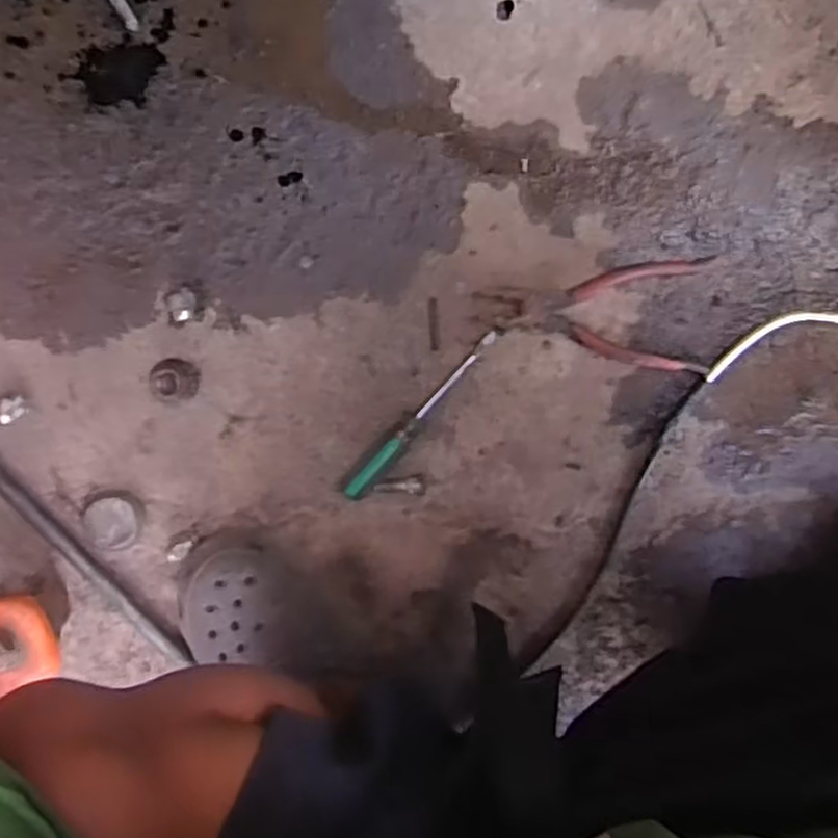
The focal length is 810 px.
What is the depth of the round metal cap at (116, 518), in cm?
70.2
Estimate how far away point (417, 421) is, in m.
0.692
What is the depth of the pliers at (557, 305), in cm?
68.4
